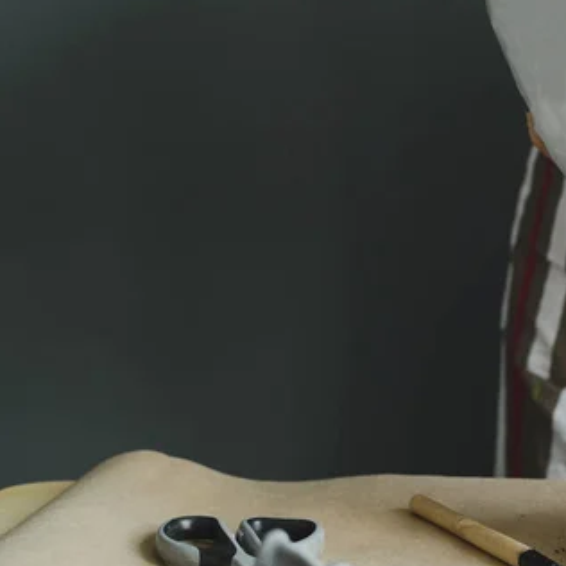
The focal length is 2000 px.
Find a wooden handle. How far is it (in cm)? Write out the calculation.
Location: (470, 531)
Opposite edges: (412, 500), (520, 556)
Size in pixels = √((520 − 412)² + (556 − 500)²) = 122 px
Real size ≈ 6.9 cm
Depth = focal length × real size ÷ size in pixels = 2000 × 6.9 ÷ 122 = 113.1 cm
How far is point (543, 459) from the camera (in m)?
1.560
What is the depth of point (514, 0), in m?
1.280
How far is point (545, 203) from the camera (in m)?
1.600
